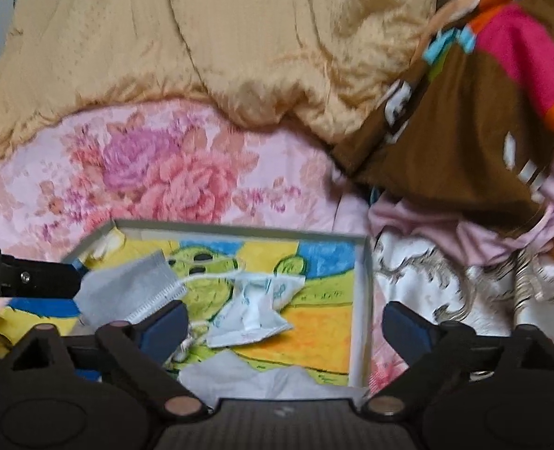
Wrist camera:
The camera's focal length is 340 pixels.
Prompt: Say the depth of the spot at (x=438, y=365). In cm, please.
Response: Its depth is about 6.7 cm.

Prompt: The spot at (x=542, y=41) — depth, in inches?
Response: That's 9.5 in.

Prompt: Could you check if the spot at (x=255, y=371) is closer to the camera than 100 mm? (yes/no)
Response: No

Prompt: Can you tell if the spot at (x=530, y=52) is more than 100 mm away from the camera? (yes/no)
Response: Yes

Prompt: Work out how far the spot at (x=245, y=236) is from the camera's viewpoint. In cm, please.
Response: The spot at (x=245, y=236) sits about 42.1 cm away.

